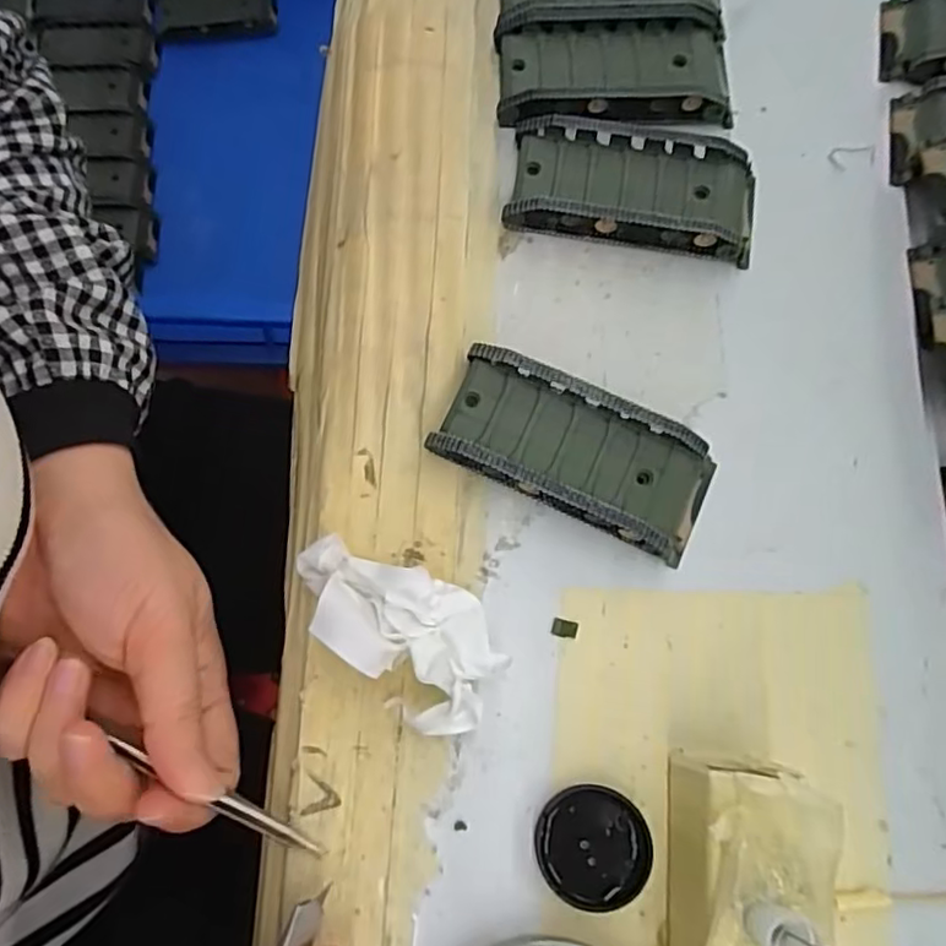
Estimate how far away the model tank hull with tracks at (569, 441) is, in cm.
25.6
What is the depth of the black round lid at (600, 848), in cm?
23.0
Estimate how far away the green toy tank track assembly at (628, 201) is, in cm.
28.4
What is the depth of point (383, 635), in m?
0.216
